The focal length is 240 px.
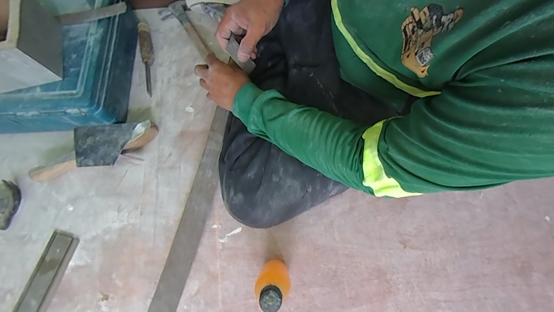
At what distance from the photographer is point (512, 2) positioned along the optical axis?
0.146 meters

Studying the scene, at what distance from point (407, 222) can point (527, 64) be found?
0.442 meters

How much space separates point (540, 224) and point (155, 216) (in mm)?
820

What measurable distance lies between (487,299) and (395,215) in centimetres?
22.3

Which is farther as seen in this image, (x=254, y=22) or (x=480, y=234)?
(x=480, y=234)

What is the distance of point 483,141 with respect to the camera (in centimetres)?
17.8

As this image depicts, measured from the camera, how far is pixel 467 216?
515mm

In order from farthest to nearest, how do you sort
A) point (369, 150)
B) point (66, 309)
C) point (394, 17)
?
point (66, 309) > point (369, 150) > point (394, 17)

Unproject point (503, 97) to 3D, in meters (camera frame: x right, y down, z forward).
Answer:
(0.147, -0.038, 0.157)

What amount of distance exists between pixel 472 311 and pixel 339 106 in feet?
1.547

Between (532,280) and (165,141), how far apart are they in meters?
0.827

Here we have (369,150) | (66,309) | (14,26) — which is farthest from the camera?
(66,309)

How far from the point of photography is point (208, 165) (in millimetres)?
532

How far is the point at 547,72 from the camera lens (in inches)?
5.29

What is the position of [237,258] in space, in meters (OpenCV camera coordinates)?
(-0.082, 0.211, 0.498)

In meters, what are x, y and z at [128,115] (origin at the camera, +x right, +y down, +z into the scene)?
(-0.364, -0.099, 0.595)

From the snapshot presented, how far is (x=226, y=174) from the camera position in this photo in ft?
1.409

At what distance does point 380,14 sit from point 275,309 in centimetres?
37.4

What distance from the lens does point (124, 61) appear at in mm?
590

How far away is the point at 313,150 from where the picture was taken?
0.380m

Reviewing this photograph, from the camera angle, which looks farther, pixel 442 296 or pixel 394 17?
pixel 442 296

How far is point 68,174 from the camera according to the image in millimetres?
552
